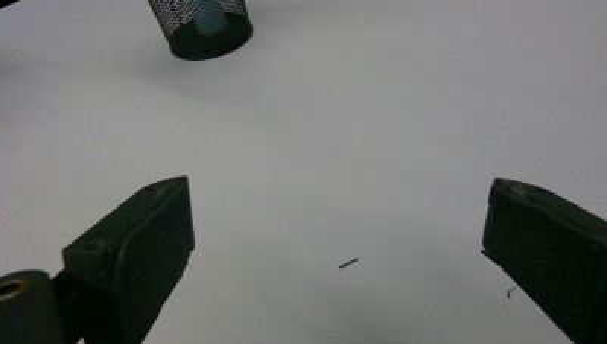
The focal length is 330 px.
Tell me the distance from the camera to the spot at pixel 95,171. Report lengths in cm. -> 22.5 centimeters.
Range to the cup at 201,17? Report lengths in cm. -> 28.1 centimeters.
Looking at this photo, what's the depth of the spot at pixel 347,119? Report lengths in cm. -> 22.6 centimeters.
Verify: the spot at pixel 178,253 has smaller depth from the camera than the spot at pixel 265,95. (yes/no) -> Yes.
